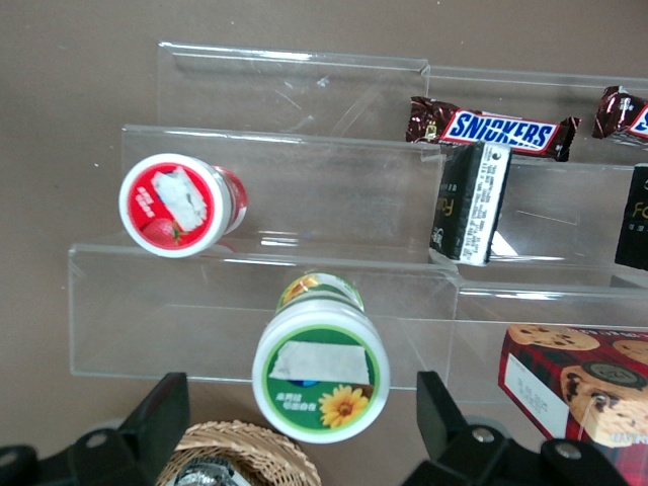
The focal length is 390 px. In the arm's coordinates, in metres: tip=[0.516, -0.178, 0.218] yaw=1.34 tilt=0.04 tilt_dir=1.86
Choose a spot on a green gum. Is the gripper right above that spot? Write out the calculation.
Green gum: pixel (320, 366)
Where the gripper would land: (304, 377)
Error right in the image ≈ 0.007 m
Error up in the image ≈ 0.007 m
Image right, in the arm's axes = (cos(yaw), sin(yaw)) = (cos(1.34), sin(1.34)) = (0.229, 0.973)
Image up, in the arm's axes = (-sin(yaw), cos(yaw)) = (-0.973, 0.229)
Move = error right × image right + error up × image up = 0.007 × (0.229, 0.973) + 0.007 × (-0.973, 0.229) = (-0.005, 0.008) m
Goal = tip + move = (0.516, -0.178) + (-0.005, 0.008) = (0.511, -0.170) m
Distance to move = √((-0.005)² + 0.008²) = 0.009 m
Lined up (within 0.02 m)? 0.009 < 0.02, so yes
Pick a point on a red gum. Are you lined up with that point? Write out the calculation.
Red gum: pixel (178, 204)
Where the gripper would land: (304, 377)
Error right in the image ≈ -0.066 m
Error up in the image ≈ 0.070 m
Image right, in the arm's axes = (cos(yaw), sin(yaw)) = (cos(1.34), sin(1.34)) = (0.229, 0.973)
Image up, in the arm's axes = (-sin(yaw), cos(yaw)) = (-0.973, 0.229)
Move = error right × image right + error up × image up = -0.066 × (0.229, 0.973) + 0.070 × (-0.973, 0.229) = (-0.083, -0.048) m
Goal = tip + move = (0.516, -0.178) + (-0.083, -0.048) = (0.433, -0.226) m
Distance to move = √((-0.083)² + (-0.048)²) = 0.096 m
Lined up (within 0.02 m)? 0.096 ≥ 0.02, so no
